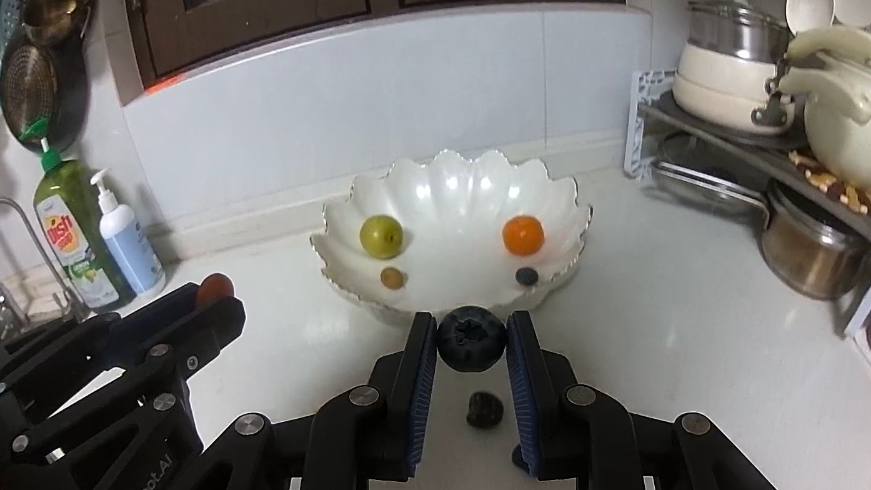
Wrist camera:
Using a heat-style depth colormap where near is light and far is dark, would the dark blueberry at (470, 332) or the orange fruit at (522, 233) be the darker patch? Answer the dark blueberry or the orange fruit at (522, 233). Return JSON.
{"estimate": "the orange fruit"}

Sweeping upward from the bottom border of the picture, would the orange fruit at (522, 233) be reached after the dark blueberry? Return JSON.
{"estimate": "yes"}

If a torch held at the camera lights two identical objects, which ends up lit more strongly, the orange fruit at (522, 233) or the dark blueberry? Return JSON.
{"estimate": "the dark blueberry"}

